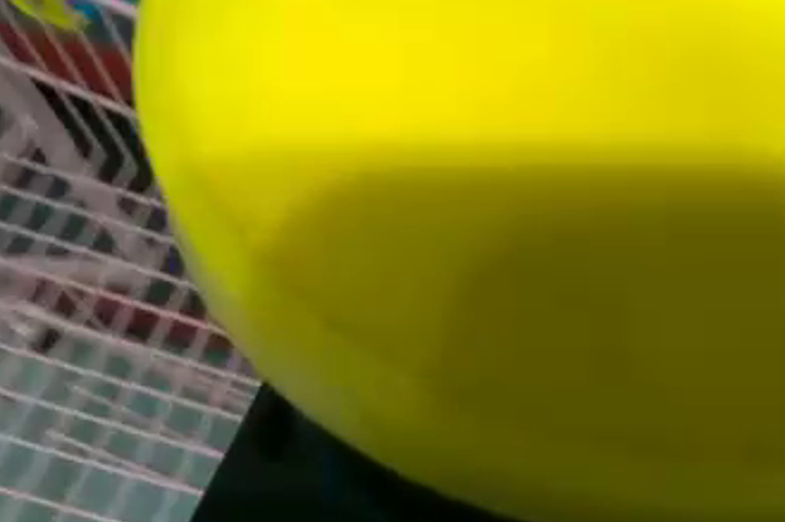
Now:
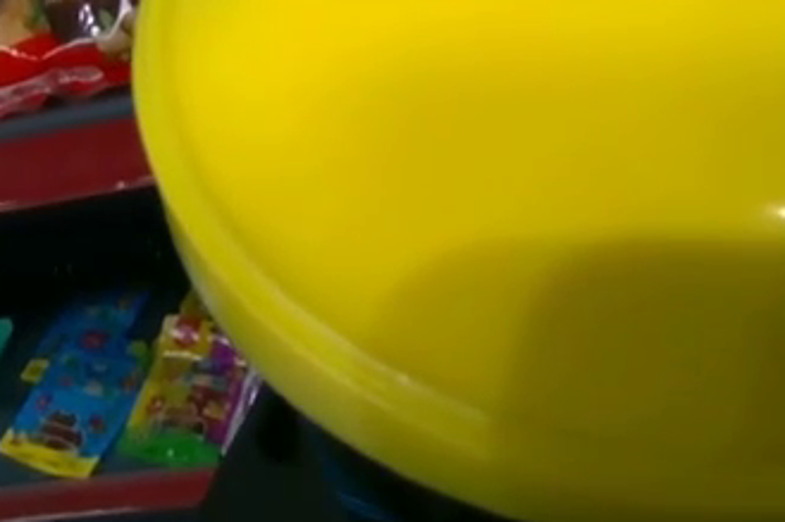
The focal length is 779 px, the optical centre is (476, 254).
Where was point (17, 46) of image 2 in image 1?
out of view
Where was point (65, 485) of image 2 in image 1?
[33, 25]
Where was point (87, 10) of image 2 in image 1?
out of view
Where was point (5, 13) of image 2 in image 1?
out of view
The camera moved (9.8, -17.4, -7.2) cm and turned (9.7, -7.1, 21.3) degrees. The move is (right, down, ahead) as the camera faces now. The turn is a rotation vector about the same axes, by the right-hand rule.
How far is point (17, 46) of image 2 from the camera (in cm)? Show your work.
In image 1: out of view, so can't triangulate
Depth by eye ≈ 44.4 cm
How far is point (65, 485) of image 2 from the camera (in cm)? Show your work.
In image 1: (33, 25)
Lens distortion: small
With the camera's turn undone = (33, 25) rotated by (-9.7, 7.1, -21.3) degrees = (133, 313)
Disparity in y = 313 − 485 = -172 px
Pixels from centre = 313 − 254 = 59 px
Depth = (focal length × move down − pixels from centre × move ahead) ÷ disparity = (779 × (-17.4) − 59 × (-7.2)) ÷ (-172) = (-13554.6 − (-424.8)) ÷ (-172) = -13129.8 ÷ (-172) = 76.3 cm
